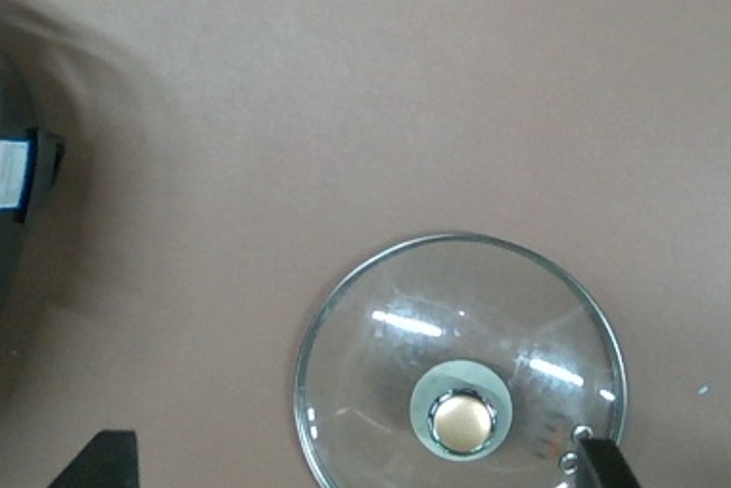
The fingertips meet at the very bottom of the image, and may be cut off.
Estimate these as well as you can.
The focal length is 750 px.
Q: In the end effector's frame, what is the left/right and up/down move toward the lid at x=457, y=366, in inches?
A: 1.8 in right / 3.3 in down
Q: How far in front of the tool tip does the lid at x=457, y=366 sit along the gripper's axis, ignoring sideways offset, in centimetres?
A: approx. 34.3 cm
